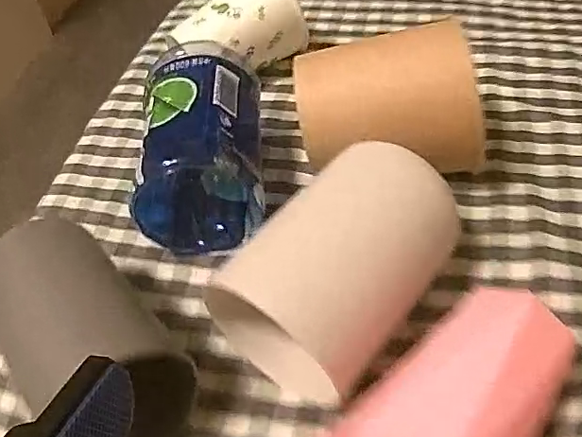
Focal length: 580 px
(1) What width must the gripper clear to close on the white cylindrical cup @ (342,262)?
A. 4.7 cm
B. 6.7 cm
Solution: B
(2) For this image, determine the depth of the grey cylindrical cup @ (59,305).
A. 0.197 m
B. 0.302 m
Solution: A
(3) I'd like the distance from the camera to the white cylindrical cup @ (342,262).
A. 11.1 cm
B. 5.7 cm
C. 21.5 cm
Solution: C
